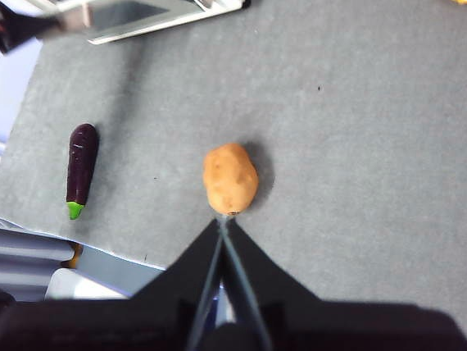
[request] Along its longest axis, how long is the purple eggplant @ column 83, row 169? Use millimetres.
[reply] Approx. 164 mm
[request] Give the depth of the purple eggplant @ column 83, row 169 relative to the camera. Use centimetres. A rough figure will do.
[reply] Approx. 64 cm
